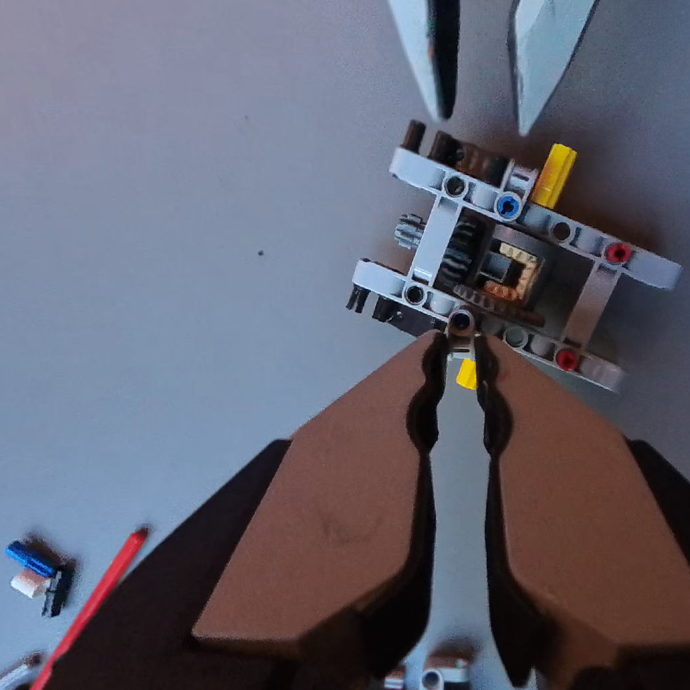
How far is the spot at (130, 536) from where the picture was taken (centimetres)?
about 19.0 cm
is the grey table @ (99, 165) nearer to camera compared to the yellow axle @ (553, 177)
no
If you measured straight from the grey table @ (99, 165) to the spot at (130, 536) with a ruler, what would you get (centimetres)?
about 12.3 cm
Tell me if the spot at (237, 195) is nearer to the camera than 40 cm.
yes
